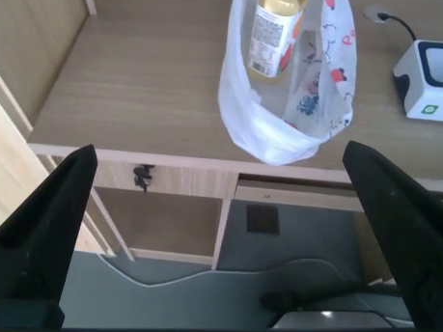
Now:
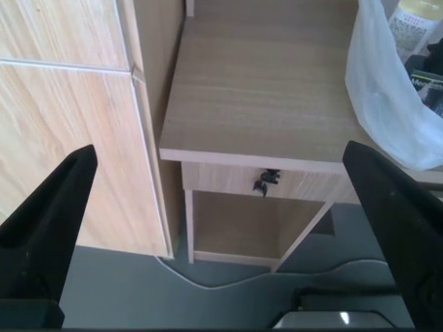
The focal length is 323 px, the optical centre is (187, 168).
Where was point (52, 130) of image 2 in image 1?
out of view
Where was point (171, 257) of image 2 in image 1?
[112, 254]
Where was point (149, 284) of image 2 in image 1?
[88, 281]
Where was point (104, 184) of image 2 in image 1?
[9, 180]
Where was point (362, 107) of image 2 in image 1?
[221, 102]
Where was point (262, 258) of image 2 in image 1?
[197, 256]
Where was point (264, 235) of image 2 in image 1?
[202, 233]
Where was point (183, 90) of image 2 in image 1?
[65, 86]
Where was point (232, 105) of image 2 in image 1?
[108, 101]
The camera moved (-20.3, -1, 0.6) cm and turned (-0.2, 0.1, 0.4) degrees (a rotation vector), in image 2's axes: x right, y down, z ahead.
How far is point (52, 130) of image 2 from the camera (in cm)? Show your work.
In image 1: out of view, so can't triangulate
Depth by eye ~ 52.6 cm
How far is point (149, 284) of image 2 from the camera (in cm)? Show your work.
In image 1: (88, 281)
Lens distortion: small
Without the rotation = (88, 281) rotated by (0.2, -0.1, -0.4) degrees = (88, 280)
Disparity in x = 88 - 149 = -61 px
Pixels from centre = 88 - 187 = -99 px
Depth = (focal length * move right - pixels from centre * move ahead) / disparity = (323 * (-20.3) - (-99) * 0.6) / (-61) = (-6556.9 - (-59.4)) / (-61) = -6497.5 / (-61) = 106.5 cm
